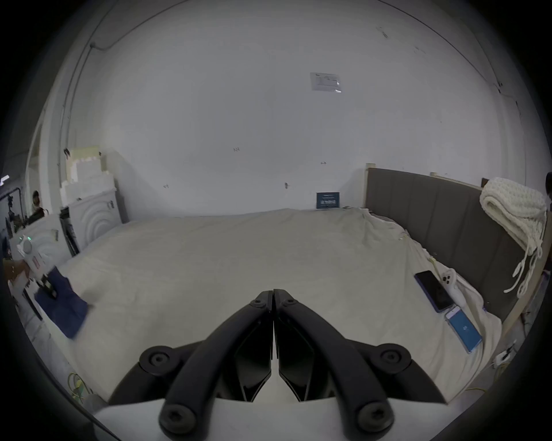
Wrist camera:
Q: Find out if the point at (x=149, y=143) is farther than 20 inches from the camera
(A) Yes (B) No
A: (A) Yes
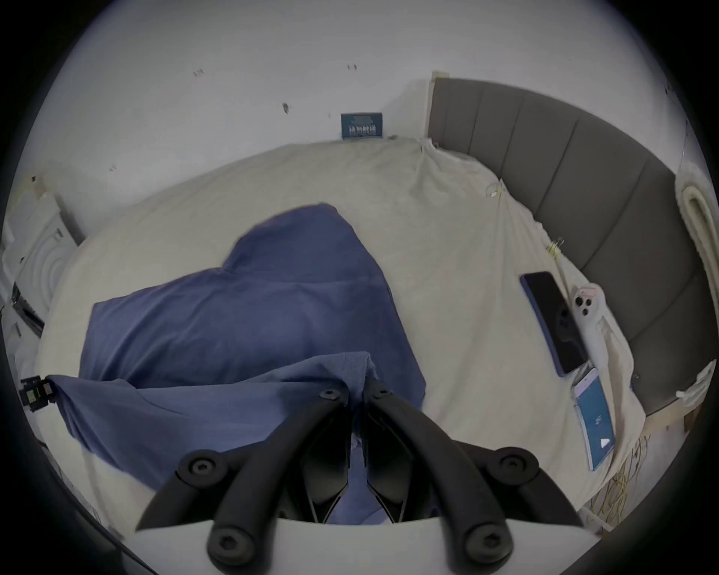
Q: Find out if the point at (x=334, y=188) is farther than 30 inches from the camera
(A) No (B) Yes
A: (A) No
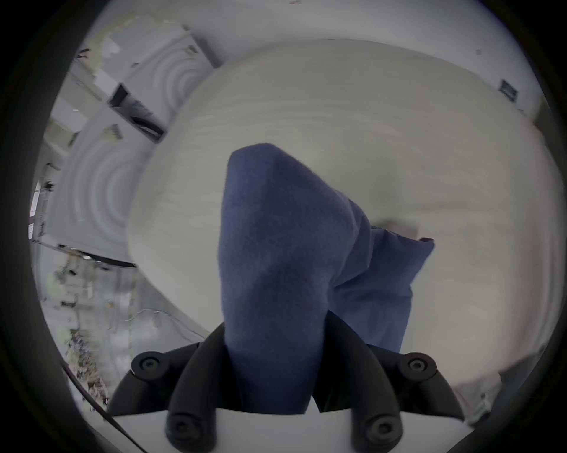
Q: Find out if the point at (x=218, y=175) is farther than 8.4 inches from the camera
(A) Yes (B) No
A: (A) Yes
